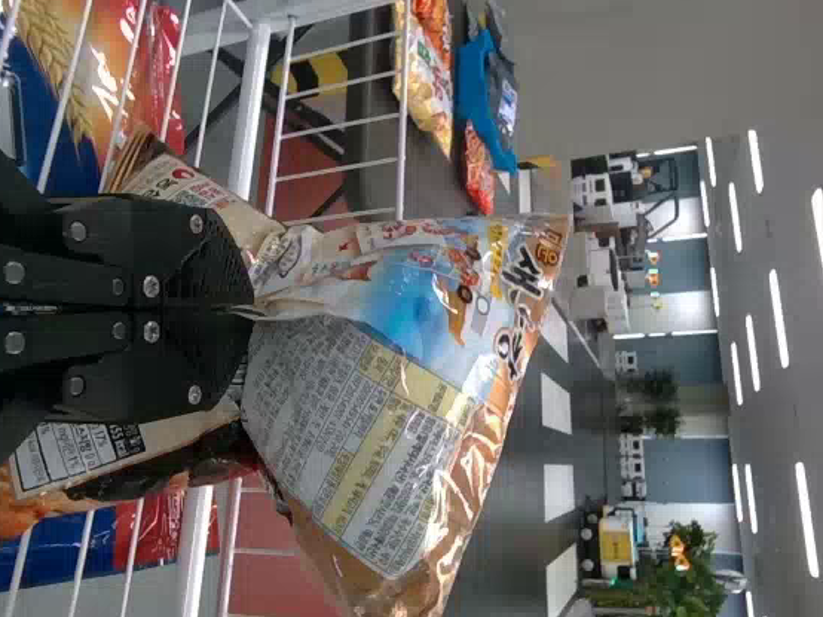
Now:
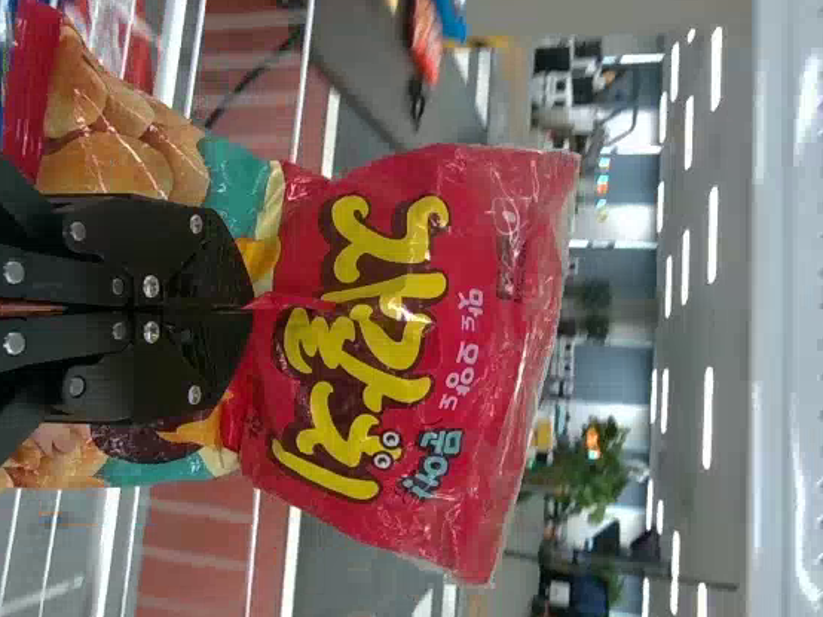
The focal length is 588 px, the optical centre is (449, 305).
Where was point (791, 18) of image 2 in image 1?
out of view
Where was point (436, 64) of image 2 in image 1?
[490, 196]
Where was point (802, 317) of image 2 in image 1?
out of view
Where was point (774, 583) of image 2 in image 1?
out of view
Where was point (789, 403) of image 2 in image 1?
out of view
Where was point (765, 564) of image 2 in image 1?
out of view
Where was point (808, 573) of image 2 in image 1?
out of view
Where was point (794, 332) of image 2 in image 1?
out of view
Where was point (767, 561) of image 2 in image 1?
out of view
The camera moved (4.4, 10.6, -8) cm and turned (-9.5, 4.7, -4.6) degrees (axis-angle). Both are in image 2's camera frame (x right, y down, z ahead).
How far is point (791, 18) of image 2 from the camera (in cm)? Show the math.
Match in image 1: out of view, so can't triangulate
Depth ≈ 27.5 cm
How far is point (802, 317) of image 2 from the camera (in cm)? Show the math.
Match in image 1: out of view, so can't triangulate
Depth ≈ 25.4 cm
